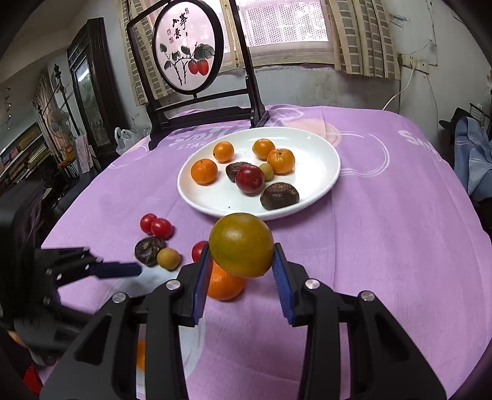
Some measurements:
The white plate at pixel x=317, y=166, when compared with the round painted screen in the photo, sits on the right.
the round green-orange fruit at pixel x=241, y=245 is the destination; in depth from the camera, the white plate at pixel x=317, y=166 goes closer
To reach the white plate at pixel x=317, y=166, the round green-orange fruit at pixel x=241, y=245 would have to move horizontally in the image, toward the right.
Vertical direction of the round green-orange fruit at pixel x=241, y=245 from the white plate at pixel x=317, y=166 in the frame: down
